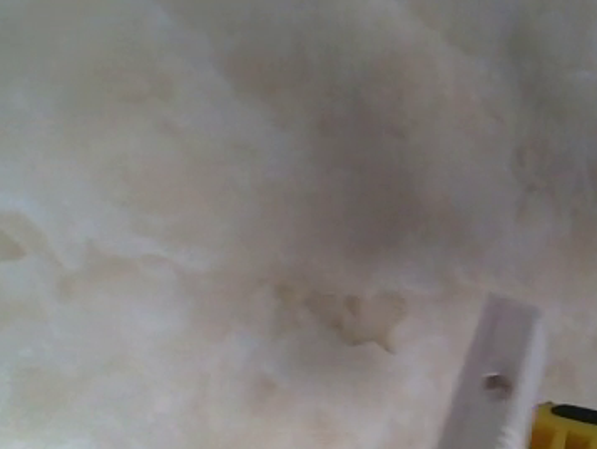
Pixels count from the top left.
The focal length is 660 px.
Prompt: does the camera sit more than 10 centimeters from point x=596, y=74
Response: Yes

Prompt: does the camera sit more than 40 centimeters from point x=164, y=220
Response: No

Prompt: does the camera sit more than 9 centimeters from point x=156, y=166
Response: Yes

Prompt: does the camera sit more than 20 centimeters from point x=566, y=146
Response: Yes

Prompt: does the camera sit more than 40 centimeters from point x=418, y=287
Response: No

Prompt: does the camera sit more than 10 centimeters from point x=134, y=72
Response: Yes

